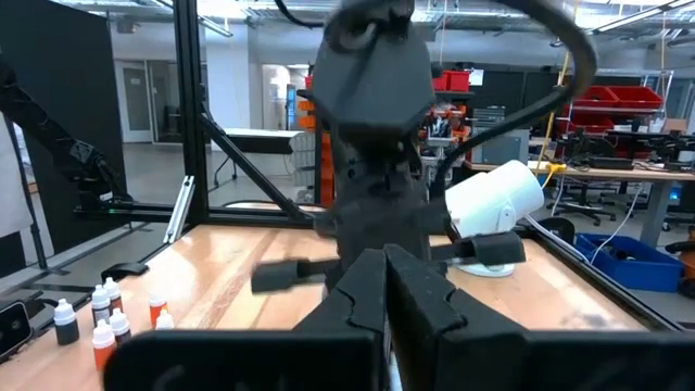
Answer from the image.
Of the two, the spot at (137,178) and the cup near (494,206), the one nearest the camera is the cup near (494,206).
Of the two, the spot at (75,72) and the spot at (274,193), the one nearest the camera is the spot at (274,193).
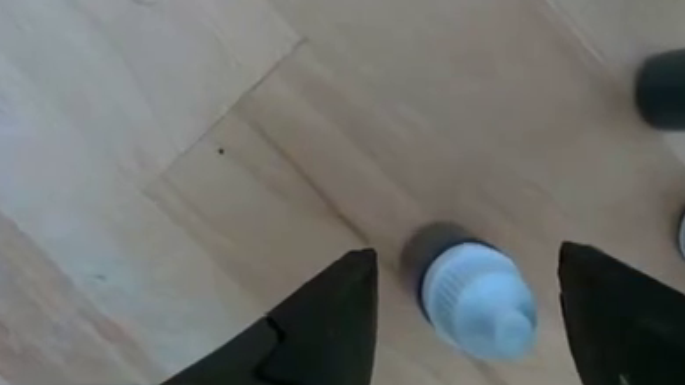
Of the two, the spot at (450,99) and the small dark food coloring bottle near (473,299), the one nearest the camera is the small dark food coloring bottle near (473,299).
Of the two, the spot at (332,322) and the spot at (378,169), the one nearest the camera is the spot at (332,322).
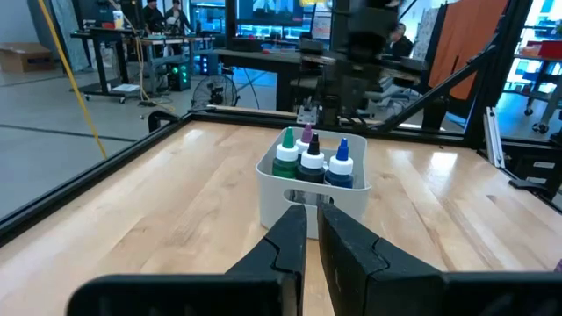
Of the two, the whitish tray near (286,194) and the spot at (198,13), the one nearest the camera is the whitish tray near (286,194).
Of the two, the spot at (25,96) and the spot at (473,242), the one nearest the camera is the spot at (473,242).
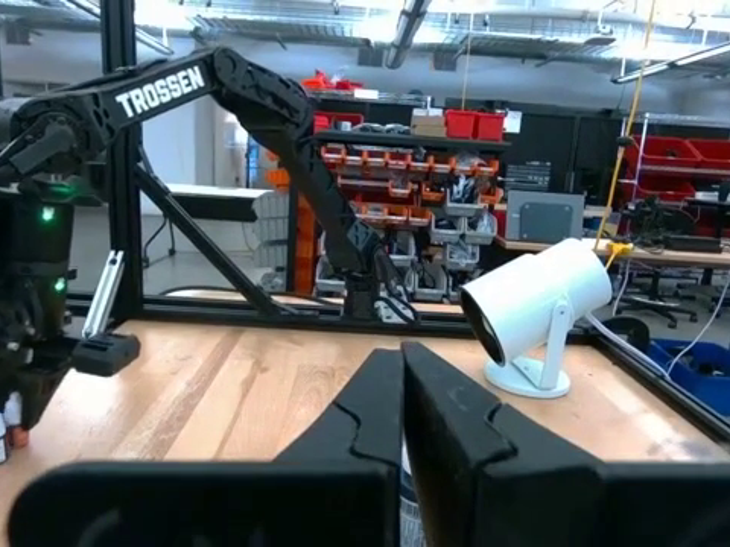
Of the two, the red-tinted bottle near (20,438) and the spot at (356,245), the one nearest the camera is the red-tinted bottle near (20,438).
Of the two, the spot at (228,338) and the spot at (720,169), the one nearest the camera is the spot at (228,338).
